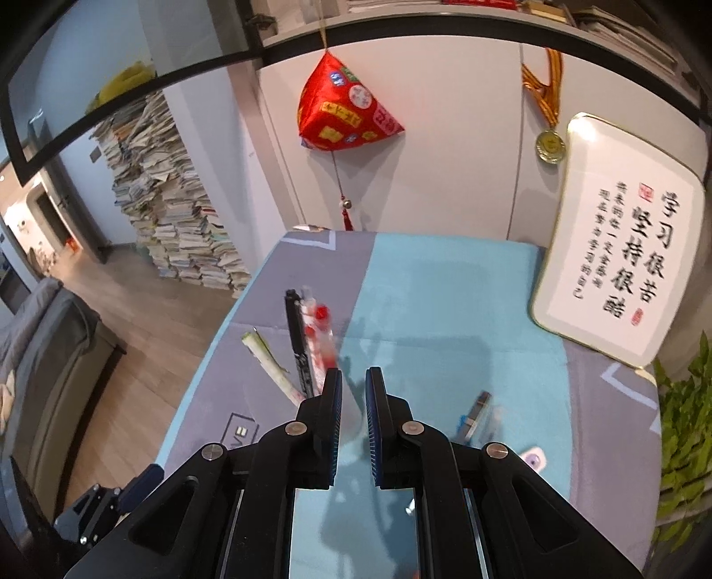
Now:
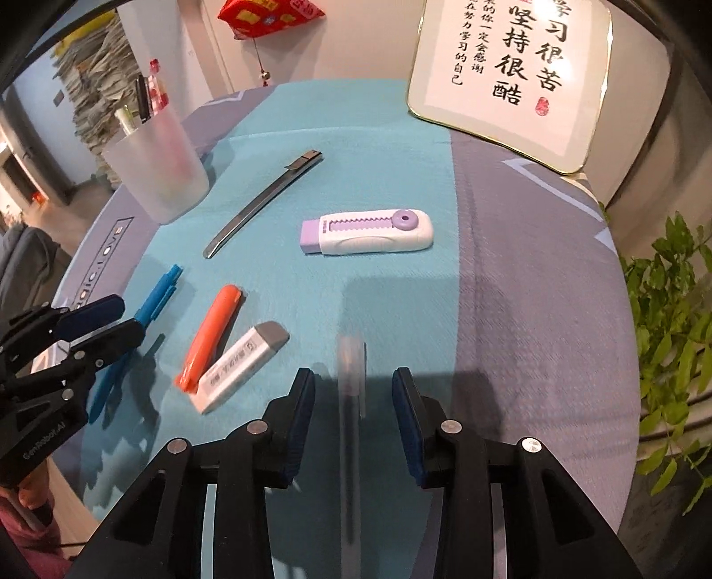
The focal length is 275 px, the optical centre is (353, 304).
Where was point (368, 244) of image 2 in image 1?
hidden
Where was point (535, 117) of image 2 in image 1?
[629, 327]
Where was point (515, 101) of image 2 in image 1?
[619, 315]
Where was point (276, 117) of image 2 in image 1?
[399, 308]
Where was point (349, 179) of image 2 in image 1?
[500, 425]
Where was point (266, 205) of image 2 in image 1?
hidden
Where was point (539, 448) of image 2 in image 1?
on the gripper
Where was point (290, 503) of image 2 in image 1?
out of view
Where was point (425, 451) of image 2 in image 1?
on the gripper
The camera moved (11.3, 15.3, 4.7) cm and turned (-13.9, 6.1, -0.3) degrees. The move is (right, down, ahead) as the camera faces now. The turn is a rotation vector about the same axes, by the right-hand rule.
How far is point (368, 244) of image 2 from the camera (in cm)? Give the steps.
In image 1: hidden, so can't triangulate
Depth ≈ 15.6 cm
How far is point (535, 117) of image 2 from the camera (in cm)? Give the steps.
In image 1: (629, 327)
Lens distortion: too large to triangulate
Depth ≈ 16.9 cm
